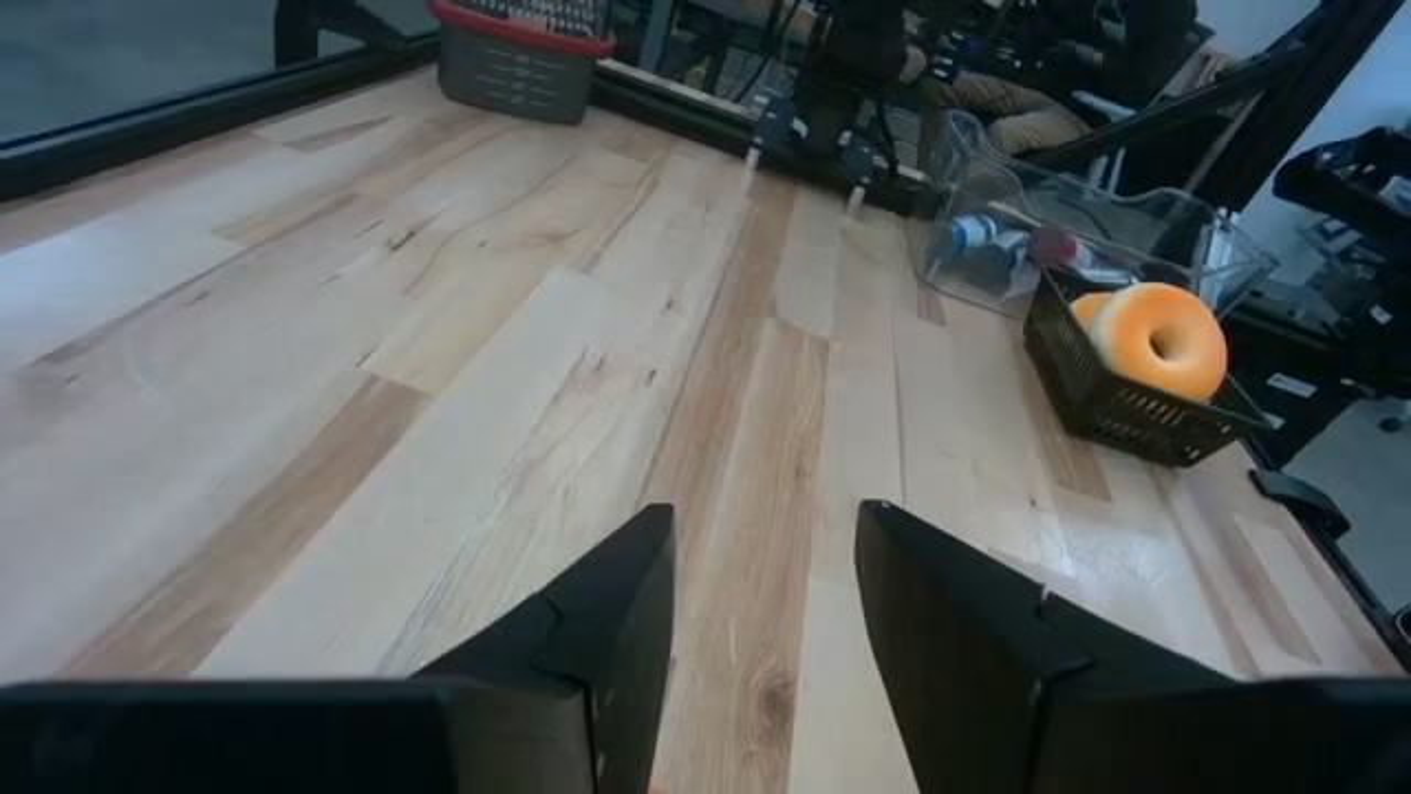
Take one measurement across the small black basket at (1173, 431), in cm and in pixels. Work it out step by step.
Real span ≈ 15.0 cm
Edge pixels: (1025, 321), (1215, 449)
Span in pixels = √((1215 − 1025)² + (449 − 321)²) = 229 px
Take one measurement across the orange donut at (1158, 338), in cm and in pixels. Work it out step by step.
Real span ≈ 5.9 cm
Edge pixels: (1146, 382), (1179, 289)
Span in pixels = √((1179 − 1146)² + (382 − 289)²) = 99 px
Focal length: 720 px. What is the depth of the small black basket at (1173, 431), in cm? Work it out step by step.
Distance from the camera = focal length × real span ÷ span in pixels = 720 × 15.0 ÷ 229 = 47.2 cm
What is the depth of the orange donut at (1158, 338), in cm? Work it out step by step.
Distance from the camera = focal length × real span ÷ span in pixels = 720 × 5.9 ÷ 99 = 42.9 cm
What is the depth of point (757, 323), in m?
0.449
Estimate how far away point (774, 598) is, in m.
0.280
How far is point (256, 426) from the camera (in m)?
0.271
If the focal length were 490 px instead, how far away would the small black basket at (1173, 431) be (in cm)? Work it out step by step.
Distance from the camera = focal length × real span ÷ span in pixels = 490 × 15.0 ÷ 229 = 32.1 cm
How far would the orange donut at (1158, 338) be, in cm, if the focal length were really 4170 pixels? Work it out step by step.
Distance from the camera = focal length × real span ÷ span in pixels = 4170 × 5.9 ÷ 99 = 248.5 cm
